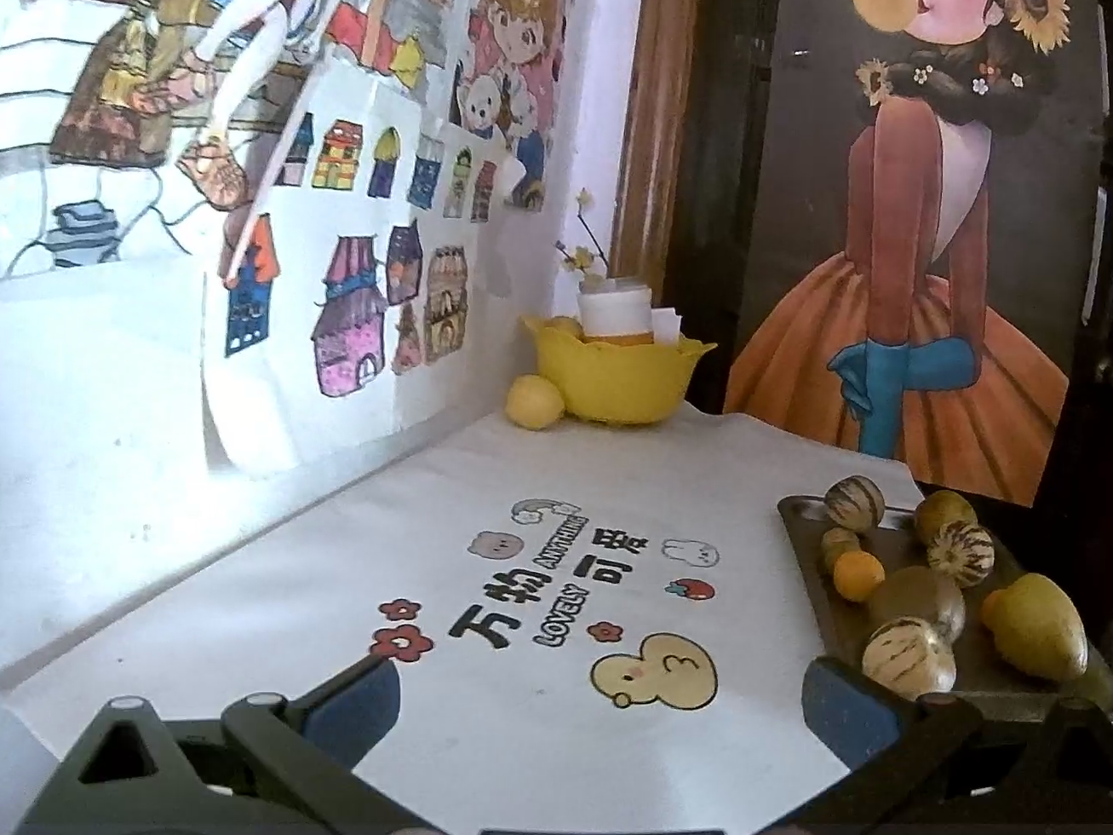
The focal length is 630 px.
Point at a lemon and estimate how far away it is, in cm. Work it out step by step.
Location: (536, 402)
Edges: (507, 397), (565, 408)
Apparent span = √((565 - 507)² + (408 - 397)²) = 59 px
Actual span ≈ 6.0 cm
Distance from the camera = focal length · actual span / apparent span = 630 · 6.0 / 59 = 64.1 cm
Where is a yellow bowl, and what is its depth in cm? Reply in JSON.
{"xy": [612, 377], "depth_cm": 64.4}
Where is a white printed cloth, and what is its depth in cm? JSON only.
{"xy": [679, 463], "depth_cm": 60.8}
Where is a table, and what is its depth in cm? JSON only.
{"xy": [272, 599], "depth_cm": 30.0}
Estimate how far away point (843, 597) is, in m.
0.391
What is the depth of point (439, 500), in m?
0.453
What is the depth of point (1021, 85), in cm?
69.2
